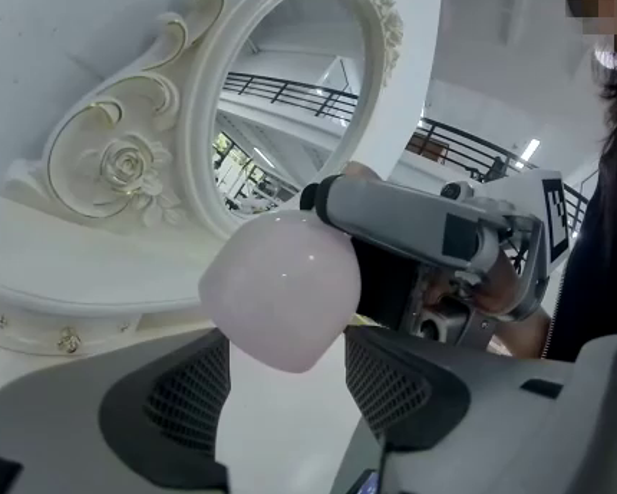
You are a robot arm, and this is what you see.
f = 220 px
- Using depth, how far is the spot at pixel (194,85) from the spot at pixel (248,343) in cm? Digits only.
= 27.6
- Using depth, how far is the spot at pixel (139,59) from the spot at pixel (108,117) in cm? Digits only.
= 7.1
- Using depth, how far is the spot at pixel (458,145) from the spot at pixel (168,178) in cm? Digits only.
= 408.1
